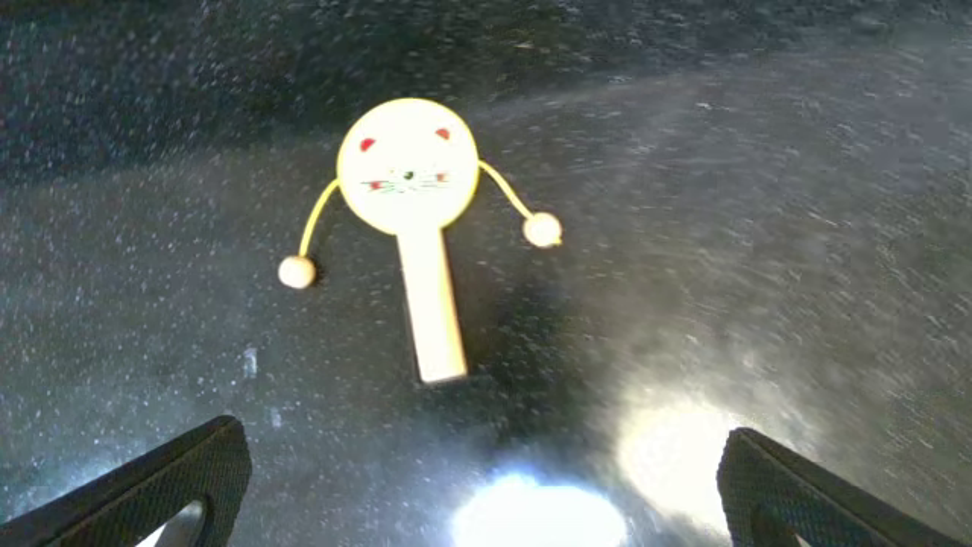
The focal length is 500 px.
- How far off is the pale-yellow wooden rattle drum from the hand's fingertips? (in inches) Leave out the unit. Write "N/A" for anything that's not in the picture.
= 3.4
